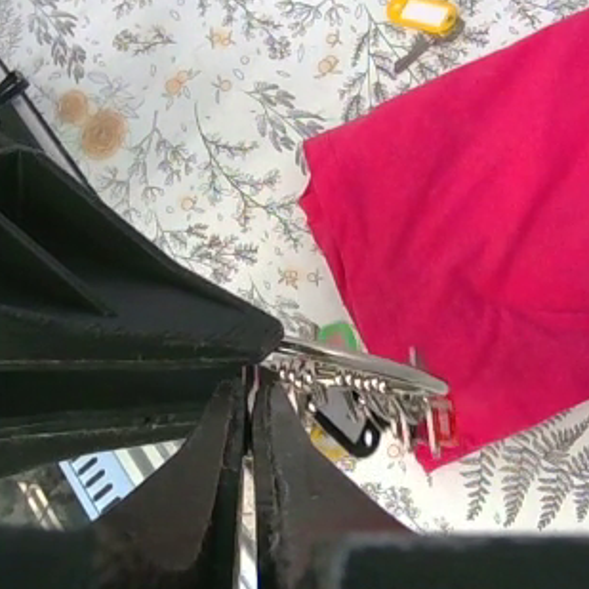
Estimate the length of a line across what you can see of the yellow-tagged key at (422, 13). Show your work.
Physical span ≈ 5.0 cm
Edges: (386, 4), (457, 22)
Span in the image = √((457 - 386)² + (22 - 4)²) = 73 px
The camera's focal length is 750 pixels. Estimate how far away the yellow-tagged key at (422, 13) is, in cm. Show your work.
Depth = focal length · physical span / span in the image = 750 · 5.0 / 73 = 51.4 cm
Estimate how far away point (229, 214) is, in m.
0.510
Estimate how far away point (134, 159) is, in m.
0.547
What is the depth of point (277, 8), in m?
0.529
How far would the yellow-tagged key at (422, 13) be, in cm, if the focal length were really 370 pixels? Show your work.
Depth = focal length · physical span / span in the image = 370 · 5.0 / 73 = 25.3 cm
